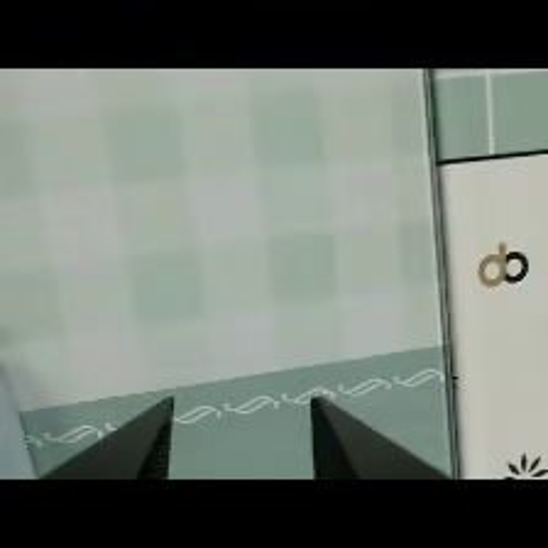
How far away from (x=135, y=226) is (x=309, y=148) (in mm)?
112

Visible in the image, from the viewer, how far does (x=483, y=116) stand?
1.140 feet

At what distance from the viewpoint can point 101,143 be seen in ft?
1.03

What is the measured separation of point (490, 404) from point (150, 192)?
0.27 meters

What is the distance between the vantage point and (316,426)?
183 millimetres

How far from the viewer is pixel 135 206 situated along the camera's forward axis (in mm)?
322

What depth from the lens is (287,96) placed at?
32.5 cm

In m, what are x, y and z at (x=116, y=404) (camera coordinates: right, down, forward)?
(-0.073, 0.060, 0.338)

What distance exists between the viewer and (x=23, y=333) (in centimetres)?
32.4

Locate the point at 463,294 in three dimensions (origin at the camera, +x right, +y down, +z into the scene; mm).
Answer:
(147, -7, 365)

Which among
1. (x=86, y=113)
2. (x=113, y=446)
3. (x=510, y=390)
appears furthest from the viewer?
(x=510, y=390)

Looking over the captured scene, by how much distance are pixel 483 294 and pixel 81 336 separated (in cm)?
25.6

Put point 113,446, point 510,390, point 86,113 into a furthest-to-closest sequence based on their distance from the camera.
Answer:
point 510,390
point 86,113
point 113,446

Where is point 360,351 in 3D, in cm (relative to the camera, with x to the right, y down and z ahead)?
(7.9, 3.0, 35.9)

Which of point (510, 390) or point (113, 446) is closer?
point (113, 446)

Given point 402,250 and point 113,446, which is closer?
point 113,446

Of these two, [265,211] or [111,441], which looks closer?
[111,441]

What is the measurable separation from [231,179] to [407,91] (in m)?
0.12

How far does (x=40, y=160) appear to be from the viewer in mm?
309

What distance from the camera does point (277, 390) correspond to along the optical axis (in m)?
0.35

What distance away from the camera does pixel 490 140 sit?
35.1cm

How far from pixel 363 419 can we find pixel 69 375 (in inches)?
7.38

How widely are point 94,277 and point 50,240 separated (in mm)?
32
